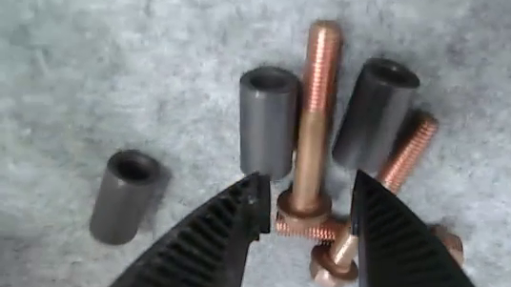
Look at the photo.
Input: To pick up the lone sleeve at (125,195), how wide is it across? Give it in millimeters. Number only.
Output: 18
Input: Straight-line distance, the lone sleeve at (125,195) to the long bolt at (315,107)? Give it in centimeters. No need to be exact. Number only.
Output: 7
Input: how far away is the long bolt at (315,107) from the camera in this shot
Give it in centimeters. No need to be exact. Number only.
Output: 13
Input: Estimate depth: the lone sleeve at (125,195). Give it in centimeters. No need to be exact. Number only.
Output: 14
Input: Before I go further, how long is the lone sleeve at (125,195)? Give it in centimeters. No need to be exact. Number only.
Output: 4
